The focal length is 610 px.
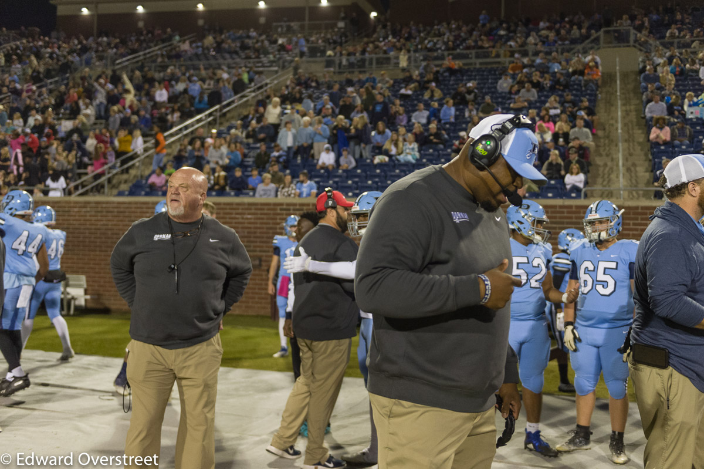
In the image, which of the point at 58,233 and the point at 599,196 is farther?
the point at 599,196

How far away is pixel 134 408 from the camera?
12.4 feet

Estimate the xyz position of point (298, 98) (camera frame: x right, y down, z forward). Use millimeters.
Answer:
(-1600, -4102, 18375)

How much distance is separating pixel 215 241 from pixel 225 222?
9.52m

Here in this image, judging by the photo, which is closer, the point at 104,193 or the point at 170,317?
the point at 170,317

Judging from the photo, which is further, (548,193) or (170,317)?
(548,193)

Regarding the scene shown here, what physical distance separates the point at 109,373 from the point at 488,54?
16.0 meters

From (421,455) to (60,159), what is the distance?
15896 mm

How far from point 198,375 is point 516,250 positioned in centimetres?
296

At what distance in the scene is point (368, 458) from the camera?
15.9 feet

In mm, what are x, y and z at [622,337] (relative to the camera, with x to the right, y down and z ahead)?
(2224, 848, 5008)

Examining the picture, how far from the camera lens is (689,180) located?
131 inches

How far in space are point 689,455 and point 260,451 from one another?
10.6ft

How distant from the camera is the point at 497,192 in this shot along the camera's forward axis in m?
2.41

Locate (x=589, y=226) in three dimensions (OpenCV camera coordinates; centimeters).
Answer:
(199, -6, 512)

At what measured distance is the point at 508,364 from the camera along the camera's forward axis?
3.46 metres

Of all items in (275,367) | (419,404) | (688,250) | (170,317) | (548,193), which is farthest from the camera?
(548,193)

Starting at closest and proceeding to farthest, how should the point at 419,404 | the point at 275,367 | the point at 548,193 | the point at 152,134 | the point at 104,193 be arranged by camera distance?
the point at 419,404 < the point at 275,367 < the point at 548,193 < the point at 104,193 < the point at 152,134

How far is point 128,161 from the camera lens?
1725cm

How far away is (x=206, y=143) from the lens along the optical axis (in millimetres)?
15828

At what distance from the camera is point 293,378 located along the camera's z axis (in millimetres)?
7445

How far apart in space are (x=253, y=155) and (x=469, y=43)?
405 inches

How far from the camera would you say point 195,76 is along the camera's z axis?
21859mm
